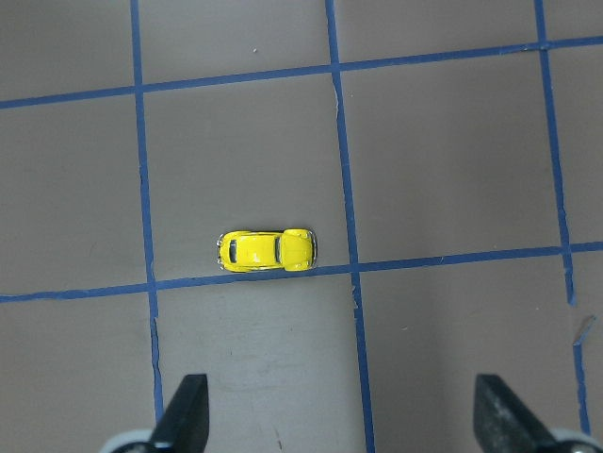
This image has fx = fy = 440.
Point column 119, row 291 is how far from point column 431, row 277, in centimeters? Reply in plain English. The straight-line distance between point column 431, row 277 and point column 119, row 291 is 36.7 cm.
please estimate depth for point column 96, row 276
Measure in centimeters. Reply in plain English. The distance between the lens and point column 96, row 276 is 52.3 cm.
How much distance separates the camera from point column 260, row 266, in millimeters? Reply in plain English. The z-distance from the camera to point column 260, row 266 is 485 mm.
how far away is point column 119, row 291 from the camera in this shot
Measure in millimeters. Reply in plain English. Measured from the camera, point column 119, row 291 is 521 mm away.
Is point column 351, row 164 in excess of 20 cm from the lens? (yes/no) Yes.
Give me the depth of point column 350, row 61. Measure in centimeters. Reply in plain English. In this image, the depth of point column 350, row 61 is roughly 52.0 cm.
